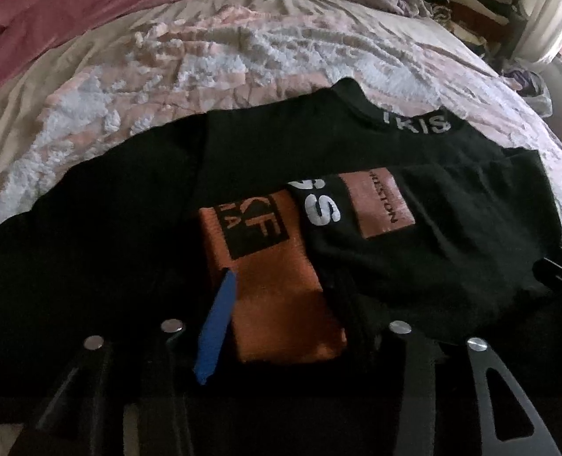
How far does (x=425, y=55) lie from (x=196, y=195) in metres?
0.52

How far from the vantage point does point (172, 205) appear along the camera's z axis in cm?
13.4

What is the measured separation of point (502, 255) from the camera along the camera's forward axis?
0.15 m

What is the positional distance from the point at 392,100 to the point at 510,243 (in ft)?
0.62

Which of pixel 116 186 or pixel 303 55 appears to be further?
pixel 303 55

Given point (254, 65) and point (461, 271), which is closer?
point (461, 271)

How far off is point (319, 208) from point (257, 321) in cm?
6.8

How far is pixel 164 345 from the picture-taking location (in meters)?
0.07

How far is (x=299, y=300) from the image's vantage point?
113 mm

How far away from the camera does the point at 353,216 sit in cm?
14.9

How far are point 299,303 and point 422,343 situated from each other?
0.06 metres

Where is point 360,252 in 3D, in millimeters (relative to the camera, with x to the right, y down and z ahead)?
(41, 13, 138)

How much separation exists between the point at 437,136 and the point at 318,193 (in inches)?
6.04

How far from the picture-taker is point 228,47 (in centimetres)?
26.9

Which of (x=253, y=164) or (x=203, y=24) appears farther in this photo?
(x=203, y=24)

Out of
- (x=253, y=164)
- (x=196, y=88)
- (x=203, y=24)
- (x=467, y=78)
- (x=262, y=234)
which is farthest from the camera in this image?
(x=467, y=78)

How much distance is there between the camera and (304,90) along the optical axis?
20.5 centimetres

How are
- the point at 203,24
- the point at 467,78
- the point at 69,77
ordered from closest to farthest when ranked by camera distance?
the point at 69,77
the point at 203,24
the point at 467,78

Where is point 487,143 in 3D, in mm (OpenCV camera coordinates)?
(229, -90, 224)

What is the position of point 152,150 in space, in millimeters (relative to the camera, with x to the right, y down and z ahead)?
(-80, -47, 149)

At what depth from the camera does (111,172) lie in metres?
0.14

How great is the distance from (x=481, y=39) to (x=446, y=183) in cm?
177.8

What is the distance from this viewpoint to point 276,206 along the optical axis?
0.14 m
